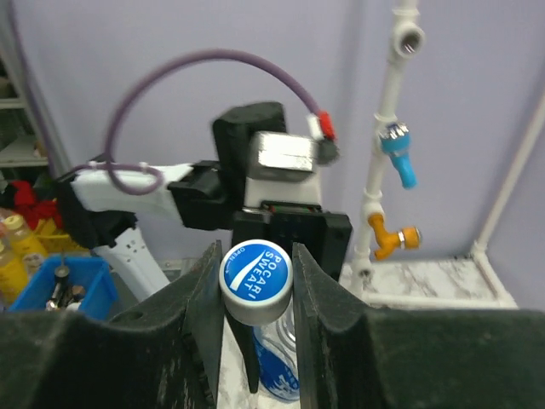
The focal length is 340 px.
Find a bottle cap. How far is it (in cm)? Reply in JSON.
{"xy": [264, 296], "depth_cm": 11.1}
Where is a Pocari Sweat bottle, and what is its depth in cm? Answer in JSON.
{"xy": [260, 266], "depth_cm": 11.6}
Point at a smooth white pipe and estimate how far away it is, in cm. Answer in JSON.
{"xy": [530, 140], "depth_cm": 72.5}
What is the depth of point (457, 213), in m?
0.883
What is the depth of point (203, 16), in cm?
58.9
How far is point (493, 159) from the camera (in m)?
0.790
